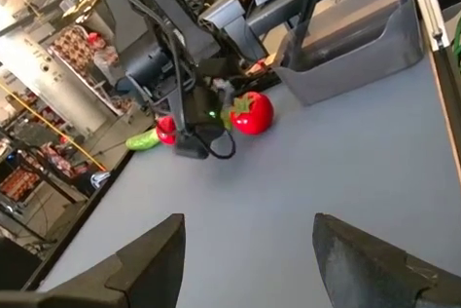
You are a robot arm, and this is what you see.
### does the gripper need to shift left to line up with the round glossy red toy fruit at (252, 110)
True or false?
False

### Suppose you drive the end effector forward by 57 centimeters. Would you still come up short of the round glossy red toy fruit at (252, 110)? True or false?
False

